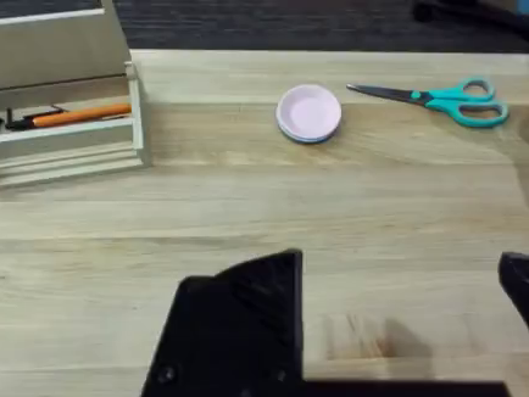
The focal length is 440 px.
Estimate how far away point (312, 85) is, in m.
0.570
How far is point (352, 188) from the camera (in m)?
0.535
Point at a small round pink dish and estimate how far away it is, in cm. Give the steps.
Pixel: (308, 113)
Endpoints: (276, 113), (340, 113)
Apparent size = 340 - 276 = 64 px
Actual size ≈ 8.1 cm
Depth = focal length × actual size / apparent size = 440 × 8.1 / 64 = 55.7 cm
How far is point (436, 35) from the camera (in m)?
1.864
